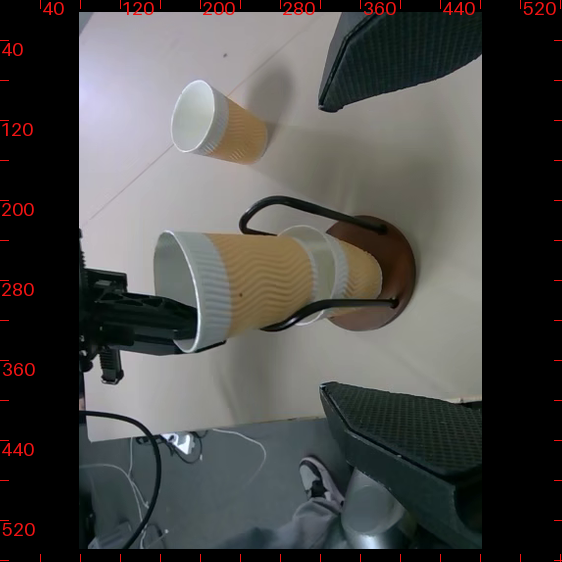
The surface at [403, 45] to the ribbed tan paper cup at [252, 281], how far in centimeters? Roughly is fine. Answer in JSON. {"answer_cm": 15}
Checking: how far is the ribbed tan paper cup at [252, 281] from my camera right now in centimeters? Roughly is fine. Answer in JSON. {"answer_cm": 22}
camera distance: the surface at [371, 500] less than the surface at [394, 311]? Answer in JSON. {"answer": false}
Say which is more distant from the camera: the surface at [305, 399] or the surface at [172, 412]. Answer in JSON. {"answer": "surface at [172, 412]"}
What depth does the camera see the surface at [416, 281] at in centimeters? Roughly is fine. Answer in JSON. {"answer_cm": 32}
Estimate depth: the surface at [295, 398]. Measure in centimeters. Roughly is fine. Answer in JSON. {"answer_cm": 39}
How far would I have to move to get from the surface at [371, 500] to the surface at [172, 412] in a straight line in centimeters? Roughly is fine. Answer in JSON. {"answer_cm": 28}
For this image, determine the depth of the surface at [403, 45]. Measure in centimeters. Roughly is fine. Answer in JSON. {"answer_cm": 8}
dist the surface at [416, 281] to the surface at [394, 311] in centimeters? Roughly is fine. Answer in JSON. {"answer_cm": 3}
